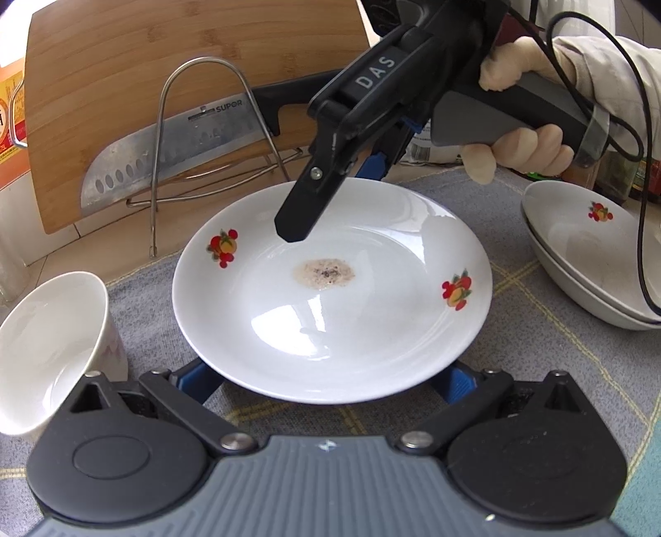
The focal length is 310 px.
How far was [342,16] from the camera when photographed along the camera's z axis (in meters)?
0.234

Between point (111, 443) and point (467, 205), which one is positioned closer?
point (111, 443)

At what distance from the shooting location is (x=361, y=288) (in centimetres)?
18.1

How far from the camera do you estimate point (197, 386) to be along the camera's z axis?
105 millimetres

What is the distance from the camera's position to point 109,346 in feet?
0.376

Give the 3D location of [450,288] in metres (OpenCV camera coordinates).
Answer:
(0.068, 0.006, 0.159)

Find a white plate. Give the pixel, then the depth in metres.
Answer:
[330, 298], 0.177 metres

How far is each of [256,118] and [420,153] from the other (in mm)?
201

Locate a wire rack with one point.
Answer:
(206, 123)

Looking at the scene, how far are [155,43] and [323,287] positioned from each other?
0.255 m

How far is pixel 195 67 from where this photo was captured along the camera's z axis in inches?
7.81

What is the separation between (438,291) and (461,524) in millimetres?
141

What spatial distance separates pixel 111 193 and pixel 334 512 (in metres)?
0.261

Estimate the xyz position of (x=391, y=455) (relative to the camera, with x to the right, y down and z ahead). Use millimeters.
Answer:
(13, 37, 56)

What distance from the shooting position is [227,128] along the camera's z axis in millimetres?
222

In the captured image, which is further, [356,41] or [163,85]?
[356,41]

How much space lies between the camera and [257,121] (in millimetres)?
229

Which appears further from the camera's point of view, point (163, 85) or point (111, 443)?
point (163, 85)

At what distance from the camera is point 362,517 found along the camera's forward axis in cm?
4.0

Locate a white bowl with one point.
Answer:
[54,351]

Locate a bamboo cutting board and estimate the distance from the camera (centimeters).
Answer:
(123, 62), 16.9 centimeters
